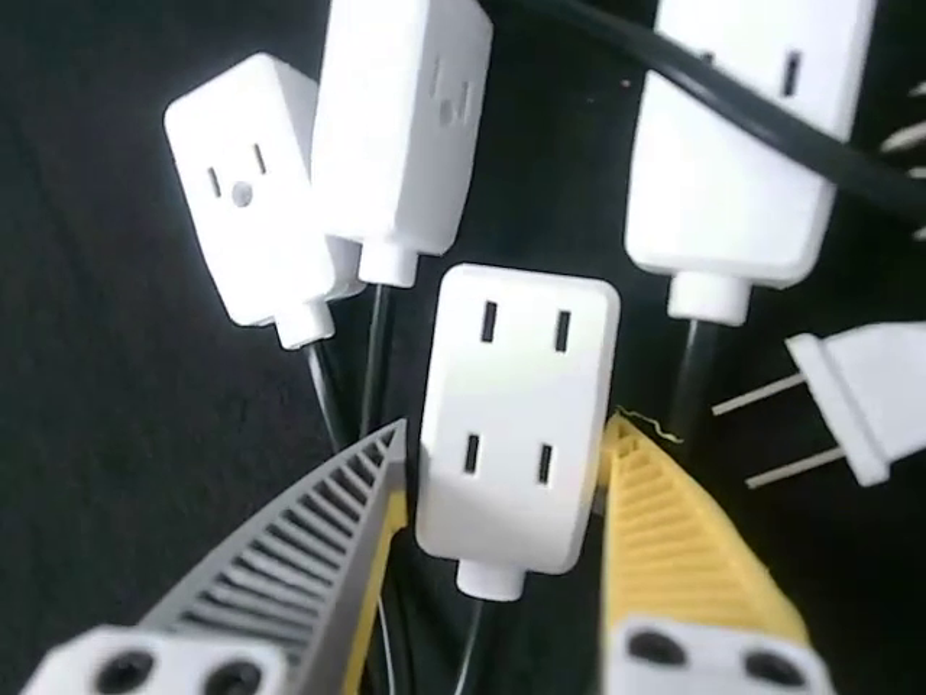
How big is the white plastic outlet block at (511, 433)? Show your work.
True size: about 5.5 cm
Edge pixels: (489, 598), (533, 272)
Apparent size = sqrt((533 - 489)^2 + (598 - 272)^2) = 329 px
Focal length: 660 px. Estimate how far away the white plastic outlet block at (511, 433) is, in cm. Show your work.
Distance from the camera = focal length * true size / apparent size = 660 * 5.5 / 329 = 11.0 cm
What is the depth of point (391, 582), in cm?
13.9
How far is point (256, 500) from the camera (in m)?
0.154
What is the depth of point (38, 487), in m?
0.182
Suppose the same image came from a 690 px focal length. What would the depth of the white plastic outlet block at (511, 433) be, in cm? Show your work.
Distance from the camera = focal length * true size / apparent size = 690 * 5.5 / 329 = 11.5 cm
